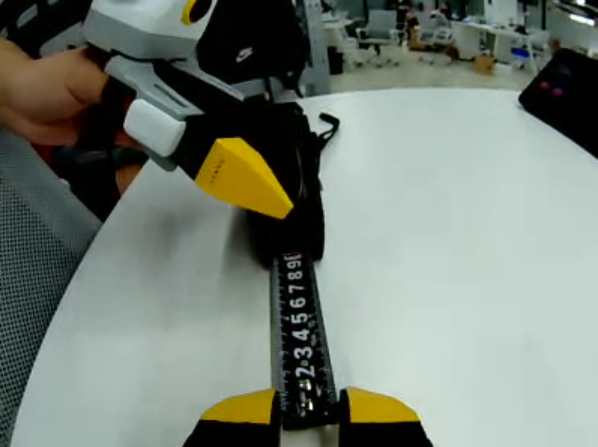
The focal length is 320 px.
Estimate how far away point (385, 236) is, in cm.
20.5
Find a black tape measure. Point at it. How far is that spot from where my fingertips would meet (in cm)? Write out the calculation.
Where the fingertips would meet: at (320, 376), depth ≈ 12.5 cm
Black tape measure: at (304, 371), depth ≈ 11.8 cm
Forward = object depth − fingertip depth = 11.8 − 12.5 = -0.7 cm
Right of the fingertips ≈ -0.7 cm
Down from the fingertips ≈ -0.6 cm
Total distance = √(forward² + right² + down²) = √((-0.7)² + (-0.7)² + (-0.6)²) = 1.2 cm
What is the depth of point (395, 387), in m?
0.127
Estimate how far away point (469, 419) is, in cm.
10.8
